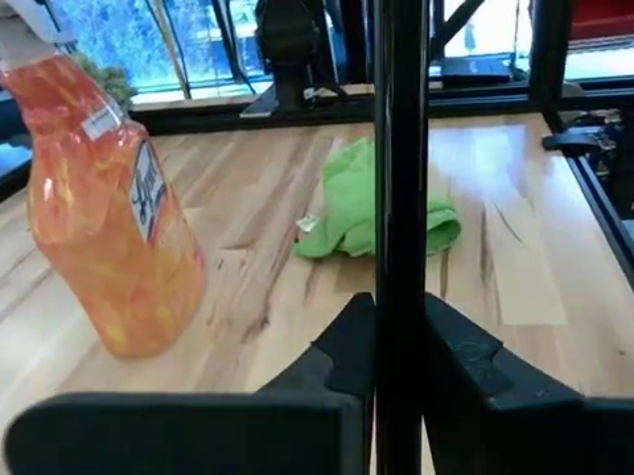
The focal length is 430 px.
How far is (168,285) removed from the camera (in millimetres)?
342

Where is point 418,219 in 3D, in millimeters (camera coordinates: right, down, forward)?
(20, -4, 84)

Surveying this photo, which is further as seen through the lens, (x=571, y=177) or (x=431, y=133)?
(x=431, y=133)

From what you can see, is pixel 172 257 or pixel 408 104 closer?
pixel 408 104

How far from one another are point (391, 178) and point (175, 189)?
53.8cm

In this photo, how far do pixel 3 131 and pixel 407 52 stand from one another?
1.92 metres

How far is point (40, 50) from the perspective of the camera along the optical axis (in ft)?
0.88

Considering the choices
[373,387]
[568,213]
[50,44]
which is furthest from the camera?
[568,213]

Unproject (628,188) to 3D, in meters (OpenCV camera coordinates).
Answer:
(0.465, -0.074, 0.595)

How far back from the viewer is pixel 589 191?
1.385 ft

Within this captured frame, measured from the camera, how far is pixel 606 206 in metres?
0.40

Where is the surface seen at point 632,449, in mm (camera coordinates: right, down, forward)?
(26, 18, 33)

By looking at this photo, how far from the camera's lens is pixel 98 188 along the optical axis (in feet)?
0.94

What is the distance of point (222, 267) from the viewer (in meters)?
0.42

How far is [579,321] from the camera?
11.76 inches

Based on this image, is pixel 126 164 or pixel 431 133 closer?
pixel 126 164

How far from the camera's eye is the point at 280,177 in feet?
1.85

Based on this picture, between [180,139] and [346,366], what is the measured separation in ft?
2.41

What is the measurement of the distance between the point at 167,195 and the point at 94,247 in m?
0.08

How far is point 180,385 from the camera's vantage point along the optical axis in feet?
1.03

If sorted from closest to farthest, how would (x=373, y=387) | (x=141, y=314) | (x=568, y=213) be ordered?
(x=373, y=387)
(x=141, y=314)
(x=568, y=213)

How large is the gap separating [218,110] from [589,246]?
2.026ft

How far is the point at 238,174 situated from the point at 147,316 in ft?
0.97
